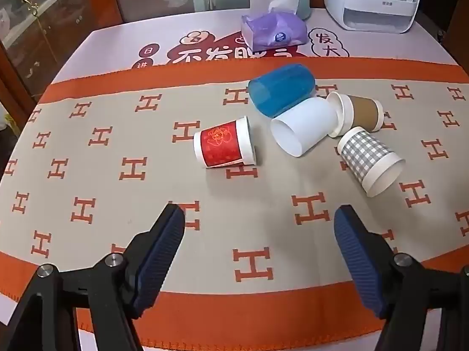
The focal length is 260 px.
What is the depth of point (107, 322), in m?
0.049
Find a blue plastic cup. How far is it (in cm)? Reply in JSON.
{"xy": [284, 87], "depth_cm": 43.1}
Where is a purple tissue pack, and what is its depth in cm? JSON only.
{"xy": [277, 28], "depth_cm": 56.9}
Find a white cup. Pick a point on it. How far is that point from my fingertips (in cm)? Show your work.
Where the fingertips would meet: at (260, 205), depth ≈ 13.1 cm
White cup: at (310, 120), depth ≈ 38.7 cm
Forward = object depth − fingertip depth = 38.7 − 13.1 = 25.6 cm
Right of the fingertips ≈ 7.5 cm
Down from the fingertips ≈ -6.0 cm
Total distance = √(forward² + right² + down²) = √(25.6² + 7.5² + (-6.0)²) = 27.3 cm
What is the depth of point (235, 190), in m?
0.374
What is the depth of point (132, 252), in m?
0.082
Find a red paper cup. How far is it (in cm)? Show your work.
Pixel: (223, 144)
Opposite edges: (194, 151), (250, 140)
Apparent size = √((250 − 194)² + (151 − 140)²) = 57 px
Real size ≈ 8.2 cm
Depth = focal length × real size ÷ apparent size = 260 × 8.2 ÷ 57 = 37.4 cm
